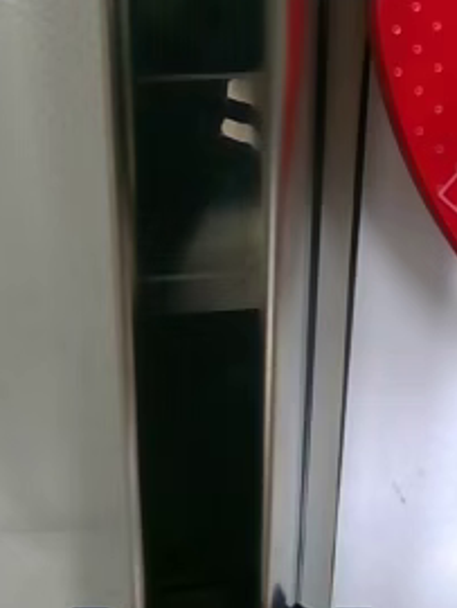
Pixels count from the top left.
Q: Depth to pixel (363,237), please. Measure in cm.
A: 9.6
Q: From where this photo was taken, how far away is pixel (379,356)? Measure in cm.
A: 10.3
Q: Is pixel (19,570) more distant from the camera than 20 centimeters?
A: no
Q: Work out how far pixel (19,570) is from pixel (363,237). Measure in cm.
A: 6.3
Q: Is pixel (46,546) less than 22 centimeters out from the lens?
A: yes
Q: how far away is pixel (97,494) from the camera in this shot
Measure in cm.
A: 11.3
